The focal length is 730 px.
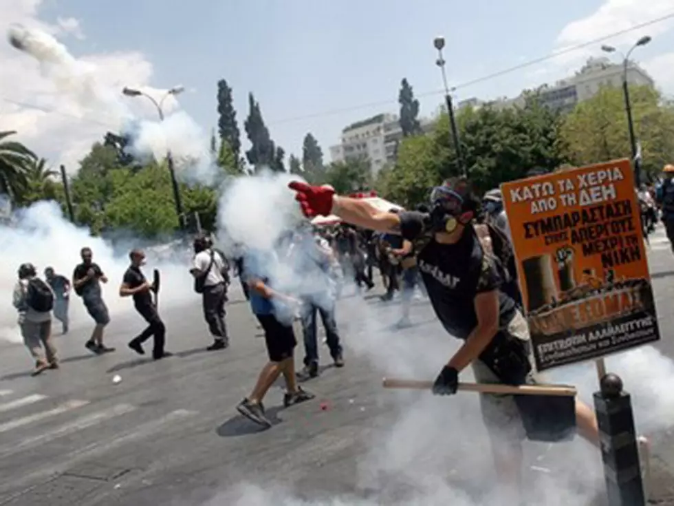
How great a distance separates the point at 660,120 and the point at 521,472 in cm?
4220

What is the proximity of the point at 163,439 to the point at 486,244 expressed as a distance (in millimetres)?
3508

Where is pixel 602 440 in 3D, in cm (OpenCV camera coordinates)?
(120, 85, 331)

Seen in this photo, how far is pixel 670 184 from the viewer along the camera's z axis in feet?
34.6

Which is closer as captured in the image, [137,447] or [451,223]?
[451,223]

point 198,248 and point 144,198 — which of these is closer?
point 198,248

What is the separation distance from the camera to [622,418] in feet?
10.6

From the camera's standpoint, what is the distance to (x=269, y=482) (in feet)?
15.6

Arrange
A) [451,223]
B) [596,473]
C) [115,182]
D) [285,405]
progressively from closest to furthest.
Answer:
[451,223], [596,473], [285,405], [115,182]

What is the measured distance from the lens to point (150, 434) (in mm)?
6391

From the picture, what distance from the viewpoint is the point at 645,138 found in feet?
136

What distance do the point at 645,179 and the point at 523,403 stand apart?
3981 cm

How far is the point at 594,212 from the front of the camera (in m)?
3.46

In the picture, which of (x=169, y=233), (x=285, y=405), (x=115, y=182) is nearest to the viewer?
(x=285, y=405)

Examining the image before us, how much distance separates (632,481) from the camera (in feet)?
10.8

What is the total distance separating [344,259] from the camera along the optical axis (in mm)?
17219

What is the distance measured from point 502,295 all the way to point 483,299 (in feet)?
1.13

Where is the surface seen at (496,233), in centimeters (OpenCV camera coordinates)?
(92, -11, 421)

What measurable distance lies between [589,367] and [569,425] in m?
2.34

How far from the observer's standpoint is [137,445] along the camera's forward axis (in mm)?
6086

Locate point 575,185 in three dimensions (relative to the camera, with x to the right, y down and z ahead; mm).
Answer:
(1120, -316, 3428)

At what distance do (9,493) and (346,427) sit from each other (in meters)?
2.49

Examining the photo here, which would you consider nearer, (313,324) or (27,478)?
(27,478)
